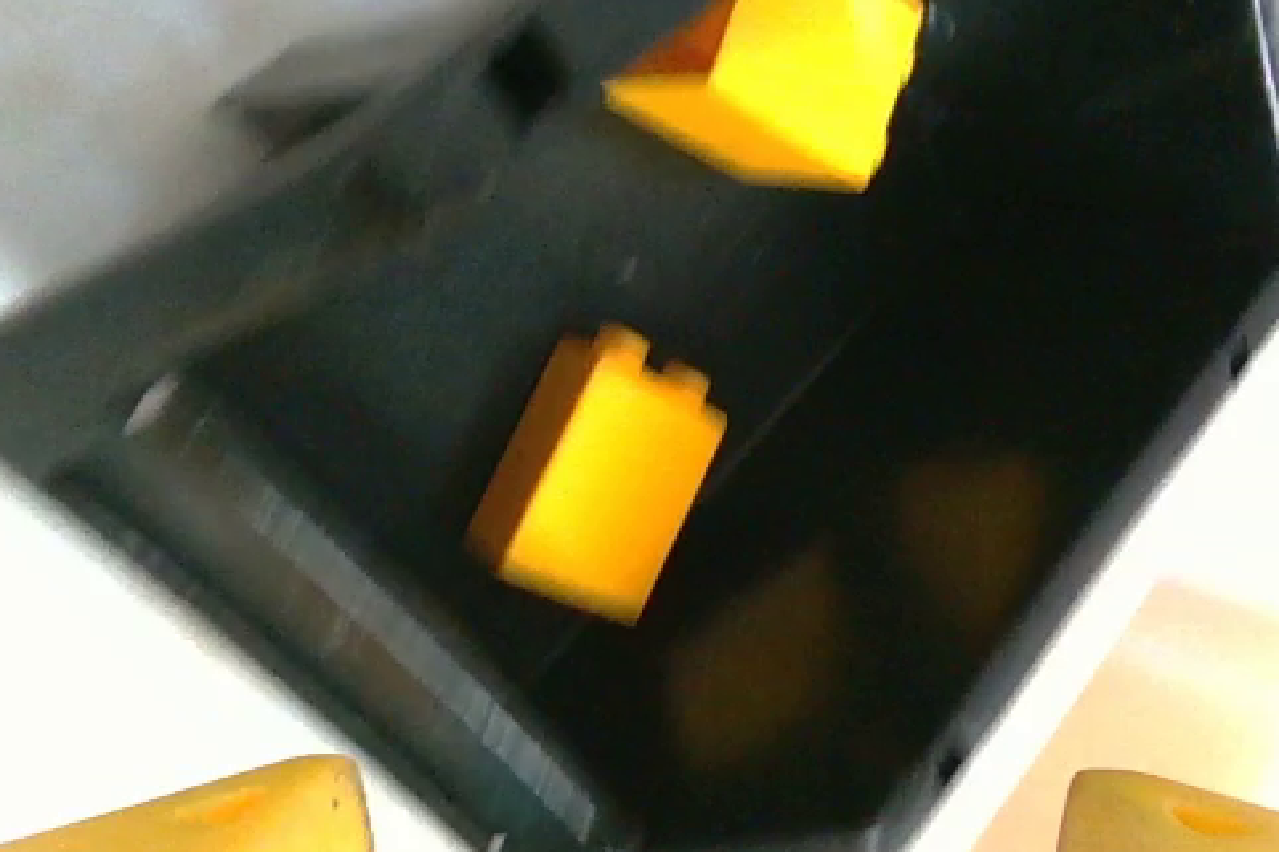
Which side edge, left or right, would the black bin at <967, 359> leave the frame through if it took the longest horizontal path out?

Left.

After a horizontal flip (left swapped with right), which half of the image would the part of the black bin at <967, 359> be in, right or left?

Left.

